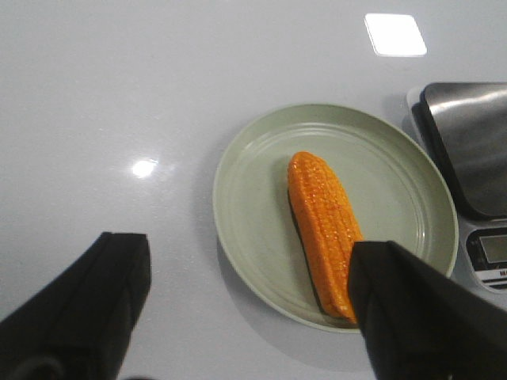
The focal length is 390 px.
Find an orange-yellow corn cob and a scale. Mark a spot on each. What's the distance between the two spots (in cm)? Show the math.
Orange-yellow corn cob: pixel (329, 231), depth ≈ 27.8 cm
Scale: pixel (458, 119), depth ≈ 35.4 cm
Difference in the image plane ≈ 15.9 cm
Depth difference = 35.4 - 27.8 = 7.6 cm
Total distance = sqrt(difference in the image plane^2 + depth difference^2) = sqrt(15.9^2 + 7.6^2) = 17.6 cm
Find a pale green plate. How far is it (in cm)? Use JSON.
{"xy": [397, 189], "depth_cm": 34.4}
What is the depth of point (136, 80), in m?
0.373
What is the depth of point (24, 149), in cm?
32.3
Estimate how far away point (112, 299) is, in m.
0.082
